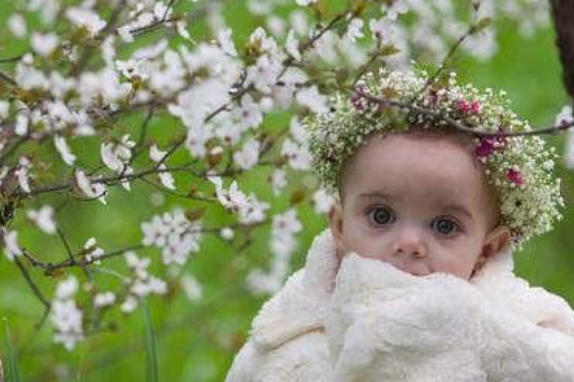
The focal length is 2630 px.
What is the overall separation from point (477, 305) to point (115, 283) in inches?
206

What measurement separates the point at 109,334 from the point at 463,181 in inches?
186

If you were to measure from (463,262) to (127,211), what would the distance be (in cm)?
636

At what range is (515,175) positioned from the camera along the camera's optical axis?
4.79m

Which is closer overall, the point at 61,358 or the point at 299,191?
the point at 299,191

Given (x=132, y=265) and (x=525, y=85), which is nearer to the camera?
(x=132, y=265)

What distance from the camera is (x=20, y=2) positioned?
7.29 metres

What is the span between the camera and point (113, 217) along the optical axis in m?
10.9

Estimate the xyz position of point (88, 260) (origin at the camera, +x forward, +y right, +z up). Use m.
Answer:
(4.69, -0.35, -0.12)

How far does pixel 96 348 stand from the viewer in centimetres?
909

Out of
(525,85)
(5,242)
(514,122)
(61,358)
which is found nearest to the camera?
(5,242)

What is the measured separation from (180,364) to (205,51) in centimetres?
469

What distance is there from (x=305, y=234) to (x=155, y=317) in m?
1.61

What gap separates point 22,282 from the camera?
9.61 m

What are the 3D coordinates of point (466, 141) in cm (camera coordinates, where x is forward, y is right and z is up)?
(476, 33, 9)

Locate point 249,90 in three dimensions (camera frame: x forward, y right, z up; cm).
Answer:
(418, -6, 16)

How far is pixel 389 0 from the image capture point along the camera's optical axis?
4.38 metres

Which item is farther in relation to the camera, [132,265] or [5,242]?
[132,265]

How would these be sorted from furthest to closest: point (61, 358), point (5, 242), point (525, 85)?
1. point (525, 85)
2. point (61, 358)
3. point (5, 242)

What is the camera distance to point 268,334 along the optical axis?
4920 millimetres

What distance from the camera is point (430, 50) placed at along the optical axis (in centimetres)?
948

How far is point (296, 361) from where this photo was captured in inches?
190

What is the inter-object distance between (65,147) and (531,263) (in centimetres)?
645
